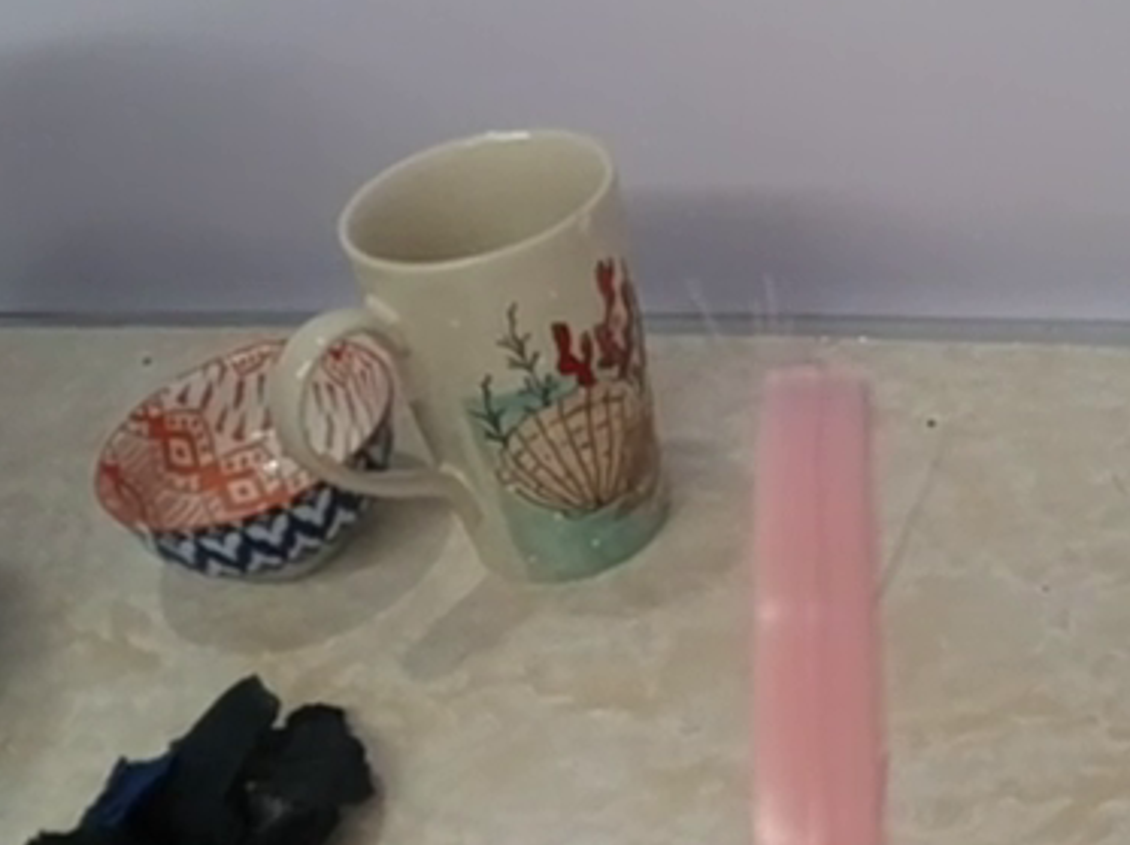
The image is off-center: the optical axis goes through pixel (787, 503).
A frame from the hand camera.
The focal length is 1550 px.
Query: Assuming the axes x right, y down, z forward, what is the location of the pink dustpan in inches relative to the camera?
Result: 0.1, 0.5, 4.7
Query: Where would the beige mug be in the camera's coordinate system (x right, y down, z forward)? Give x, y, z in inches.
Result: -3.6, -1.2, 19.5
